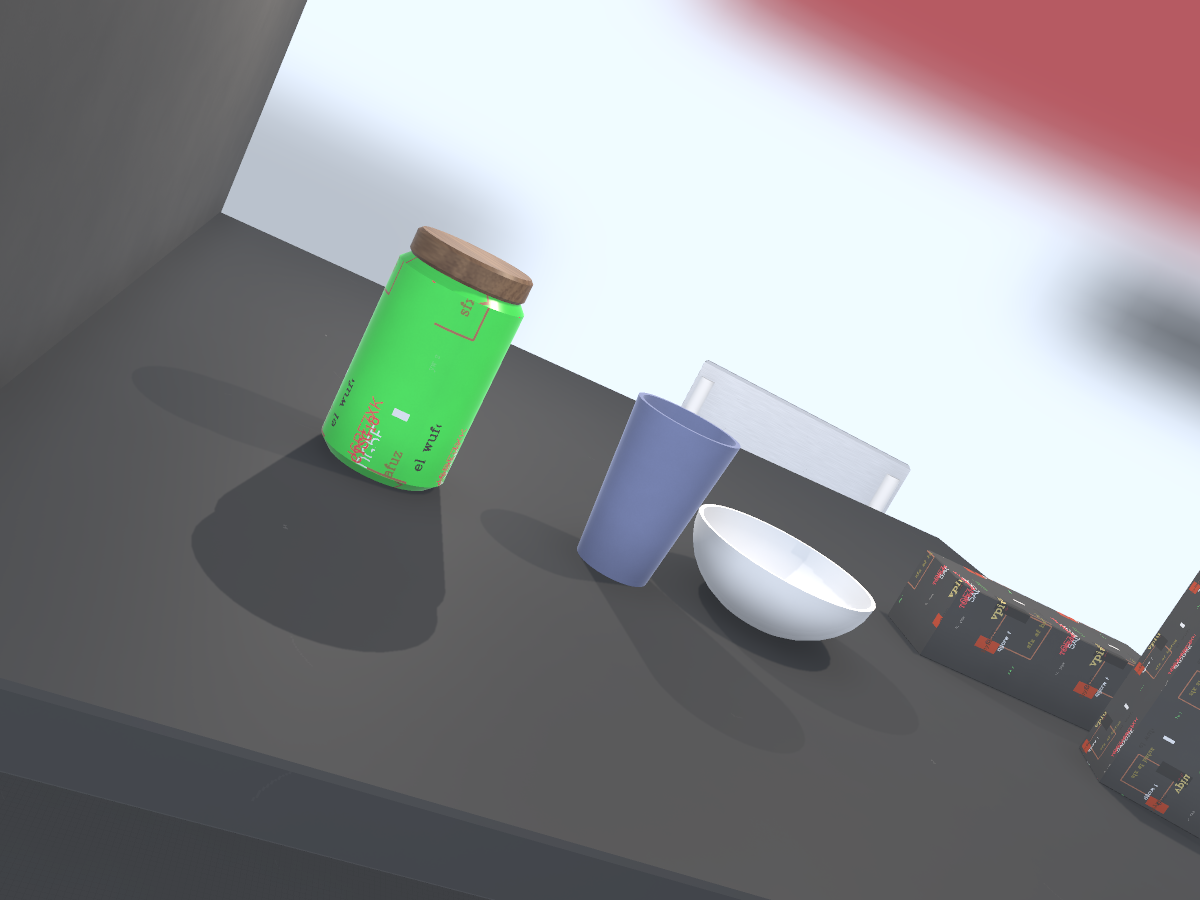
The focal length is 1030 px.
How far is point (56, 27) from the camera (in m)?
0.33
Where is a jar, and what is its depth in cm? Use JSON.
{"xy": [426, 361], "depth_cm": 55.3}
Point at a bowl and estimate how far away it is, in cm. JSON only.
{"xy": [769, 591], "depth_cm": 61.9}
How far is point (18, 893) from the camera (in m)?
1.21
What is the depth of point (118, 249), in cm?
59.8
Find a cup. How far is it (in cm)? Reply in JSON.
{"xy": [653, 488], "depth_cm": 59.4}
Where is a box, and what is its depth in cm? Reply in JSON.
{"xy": [1010, 641], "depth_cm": 79.4}
